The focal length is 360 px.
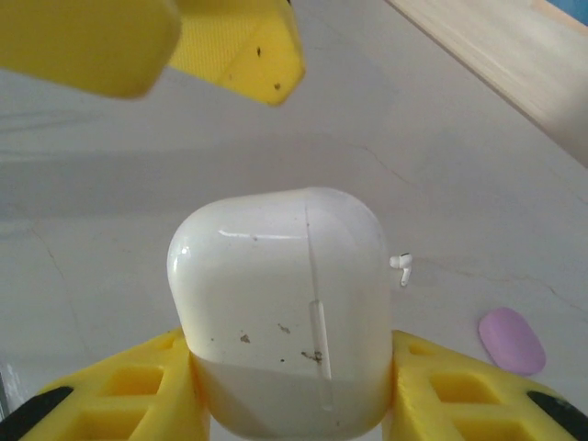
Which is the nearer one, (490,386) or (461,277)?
(490,386)

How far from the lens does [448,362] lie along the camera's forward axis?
0.238ft

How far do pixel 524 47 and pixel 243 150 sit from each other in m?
0.463

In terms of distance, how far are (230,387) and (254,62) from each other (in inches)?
3.52

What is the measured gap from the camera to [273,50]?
105 millimetres

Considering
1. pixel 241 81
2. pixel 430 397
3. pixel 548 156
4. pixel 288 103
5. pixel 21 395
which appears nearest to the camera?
pixel 430 397

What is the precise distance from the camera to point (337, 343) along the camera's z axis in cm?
6.5

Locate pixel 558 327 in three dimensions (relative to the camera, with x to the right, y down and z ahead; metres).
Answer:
(0.270, 0.109, 0.363)

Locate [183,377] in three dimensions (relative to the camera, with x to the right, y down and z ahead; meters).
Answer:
(-0.021, 0.030, 0.069)

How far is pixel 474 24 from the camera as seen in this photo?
1.922 feet

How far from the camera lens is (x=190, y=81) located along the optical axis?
463 millimetres

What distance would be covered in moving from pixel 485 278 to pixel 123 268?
0.358 metres

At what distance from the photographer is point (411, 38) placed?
62.9cm

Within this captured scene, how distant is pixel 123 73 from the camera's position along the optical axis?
0.205 ft

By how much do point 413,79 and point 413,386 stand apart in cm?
57.9

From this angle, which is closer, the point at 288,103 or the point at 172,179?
the point at 172,179

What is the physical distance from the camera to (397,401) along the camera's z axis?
0.059 m

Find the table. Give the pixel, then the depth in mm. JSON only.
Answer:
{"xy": [119, 202], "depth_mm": 349}

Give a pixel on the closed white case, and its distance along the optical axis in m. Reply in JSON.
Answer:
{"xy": [276, 285], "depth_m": 0.064}
